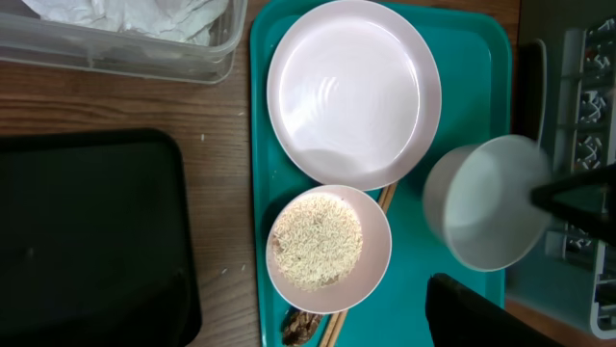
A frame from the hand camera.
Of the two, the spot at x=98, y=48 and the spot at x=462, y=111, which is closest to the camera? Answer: spot at x=98, y=48
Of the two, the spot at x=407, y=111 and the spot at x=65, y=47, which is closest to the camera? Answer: spot at x=65, y=47
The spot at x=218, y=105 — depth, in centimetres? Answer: 29.5
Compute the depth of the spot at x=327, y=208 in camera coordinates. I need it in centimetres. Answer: 31.5
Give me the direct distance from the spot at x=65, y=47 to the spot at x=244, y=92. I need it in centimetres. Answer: 14.6
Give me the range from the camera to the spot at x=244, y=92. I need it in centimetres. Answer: 30.0
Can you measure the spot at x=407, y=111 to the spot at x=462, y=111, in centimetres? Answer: 7.8
